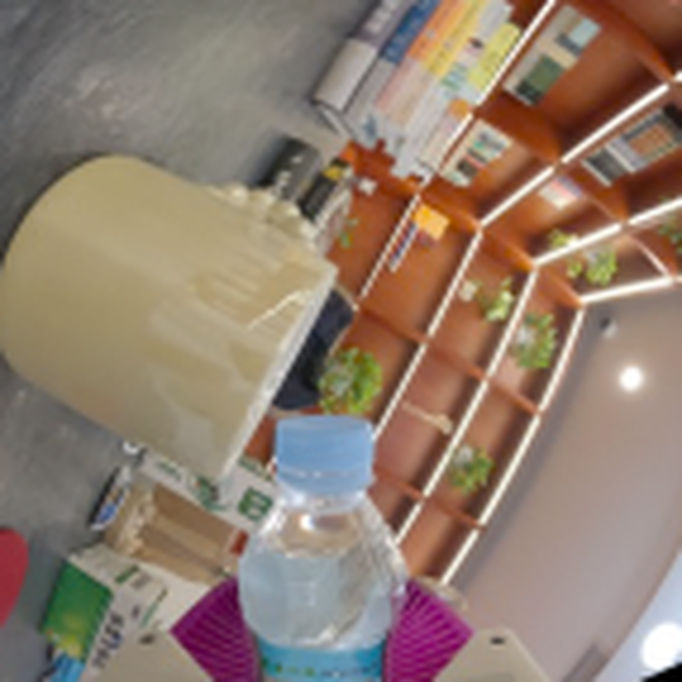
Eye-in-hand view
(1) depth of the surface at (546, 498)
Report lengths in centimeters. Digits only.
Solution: 204.4
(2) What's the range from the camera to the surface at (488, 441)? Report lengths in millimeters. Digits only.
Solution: 2403
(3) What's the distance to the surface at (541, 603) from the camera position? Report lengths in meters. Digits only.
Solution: 1.591
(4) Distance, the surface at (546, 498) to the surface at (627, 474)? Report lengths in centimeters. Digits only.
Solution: 56.8
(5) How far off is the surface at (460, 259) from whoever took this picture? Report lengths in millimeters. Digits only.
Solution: 2456
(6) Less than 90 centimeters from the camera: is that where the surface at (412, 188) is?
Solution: No.
